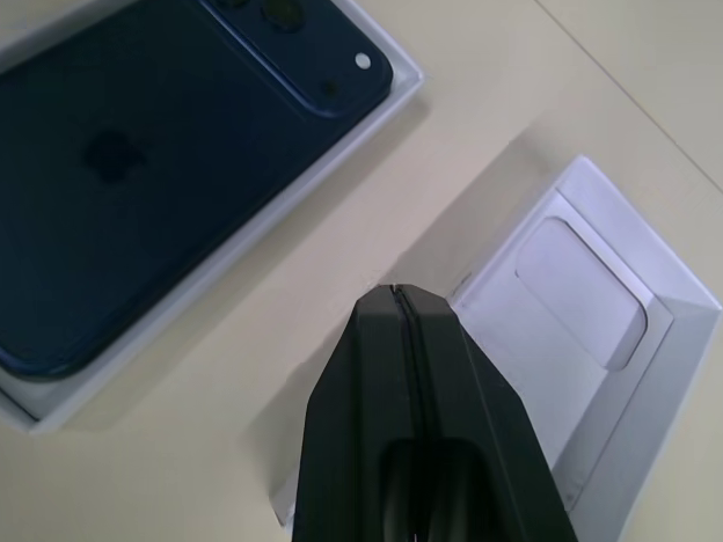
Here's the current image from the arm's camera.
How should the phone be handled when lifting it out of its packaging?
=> Grip it gently by its edges and avoid scratching the camera lenses.
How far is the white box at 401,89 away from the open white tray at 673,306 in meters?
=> 0.161 metres.
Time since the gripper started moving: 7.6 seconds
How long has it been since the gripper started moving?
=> 7.6 seconds
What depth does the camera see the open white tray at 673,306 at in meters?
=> 0.214 metres.
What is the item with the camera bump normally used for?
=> Making calls and taking photos
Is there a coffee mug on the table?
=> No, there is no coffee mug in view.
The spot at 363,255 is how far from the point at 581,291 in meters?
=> 0.101 metres.
